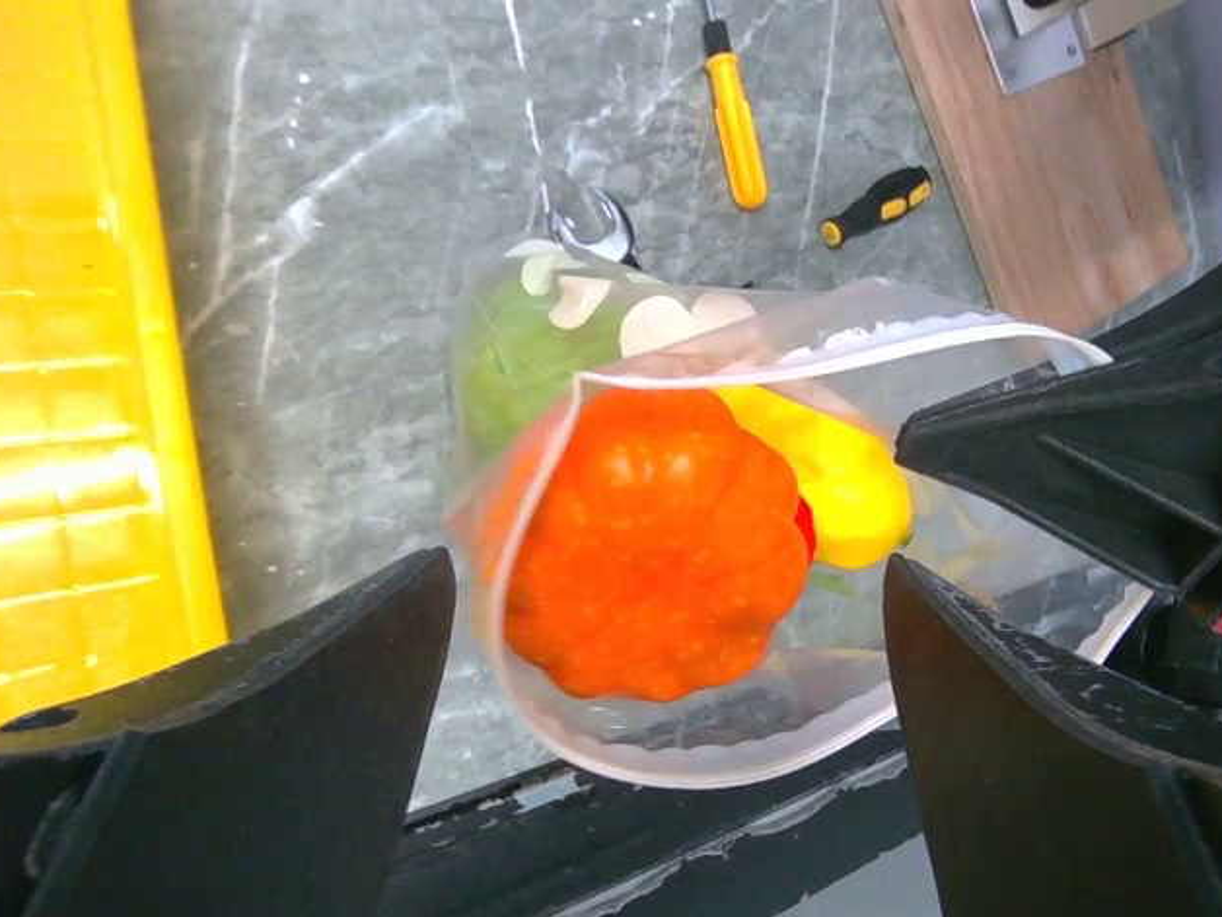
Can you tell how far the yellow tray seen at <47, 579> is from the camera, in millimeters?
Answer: 304 mm
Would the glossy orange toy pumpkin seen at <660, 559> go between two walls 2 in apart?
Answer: No
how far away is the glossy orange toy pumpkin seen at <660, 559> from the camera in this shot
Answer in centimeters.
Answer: 19.3 cm
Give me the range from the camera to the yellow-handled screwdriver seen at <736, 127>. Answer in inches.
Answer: 17.8 in
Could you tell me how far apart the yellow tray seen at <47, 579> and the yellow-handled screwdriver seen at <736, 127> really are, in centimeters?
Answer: 37.2 cm
